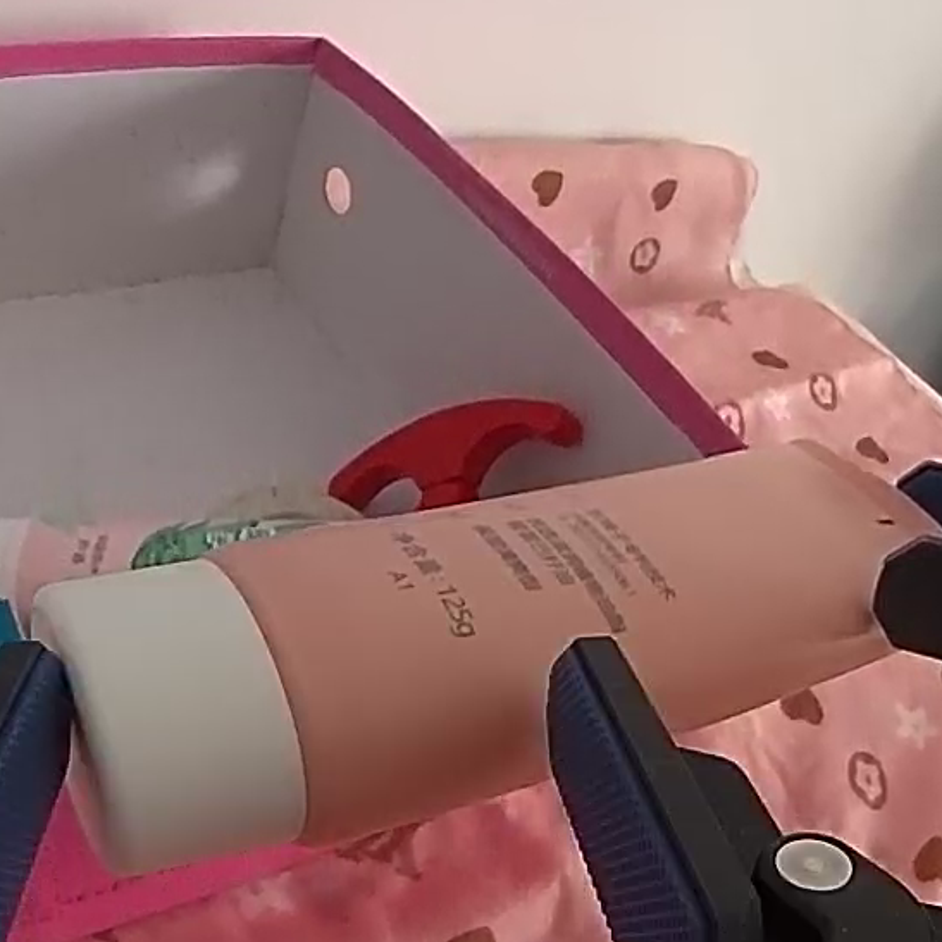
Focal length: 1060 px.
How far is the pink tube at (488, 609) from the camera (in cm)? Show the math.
True span ≈ 3.8 cm
Endpoints: (466, 505), (527, 785)
Span in the image = √((527 − 466)² + (785 − 505)²) = 287 px
Depth = focal length × true span ÷ span in the image = 1060 × 3.8 ÷ 287 = 14.0 cm
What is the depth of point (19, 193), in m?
0.362
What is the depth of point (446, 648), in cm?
12.4
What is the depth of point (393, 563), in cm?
13.2
